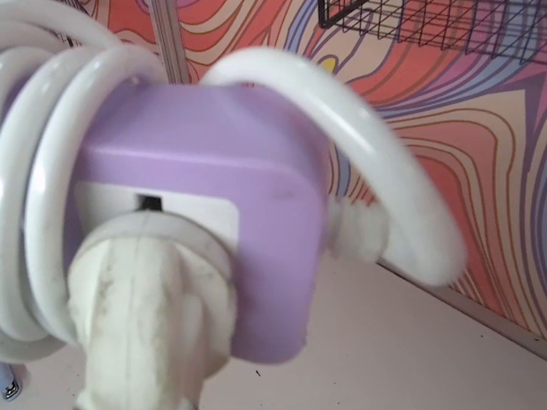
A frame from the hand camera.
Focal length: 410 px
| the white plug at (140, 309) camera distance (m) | 0.064 |
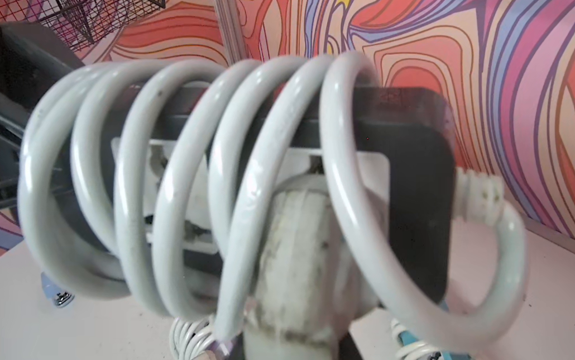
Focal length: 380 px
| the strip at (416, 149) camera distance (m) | 0.084 |
